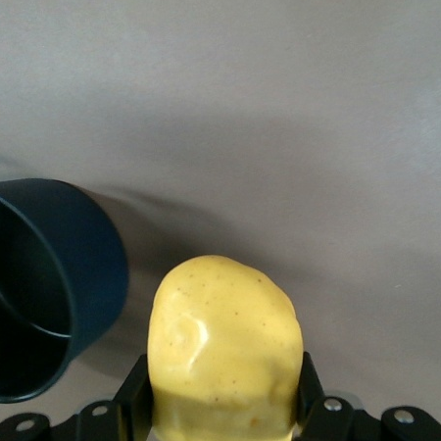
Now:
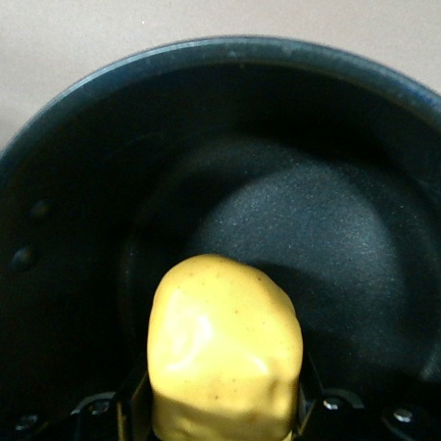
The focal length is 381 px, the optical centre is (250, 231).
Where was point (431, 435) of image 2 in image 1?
on the gripper
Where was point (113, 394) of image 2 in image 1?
on the gripper
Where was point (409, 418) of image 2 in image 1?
on the gripper
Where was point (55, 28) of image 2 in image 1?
out of view
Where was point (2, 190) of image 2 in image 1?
out of view
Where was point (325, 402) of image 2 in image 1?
on the gripper
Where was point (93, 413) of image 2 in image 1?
on the gripper
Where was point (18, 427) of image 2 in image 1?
on the gripper
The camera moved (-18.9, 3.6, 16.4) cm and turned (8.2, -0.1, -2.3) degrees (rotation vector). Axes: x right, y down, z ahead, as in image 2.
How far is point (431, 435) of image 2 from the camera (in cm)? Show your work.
Match in image 1: it moves with the camera, so can't triangulate
Depth ~ 9.8 cm
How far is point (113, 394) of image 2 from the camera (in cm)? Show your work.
Match in image 1: it moves with the camera, so can't triangulate
Depth ~ 12.8 cm
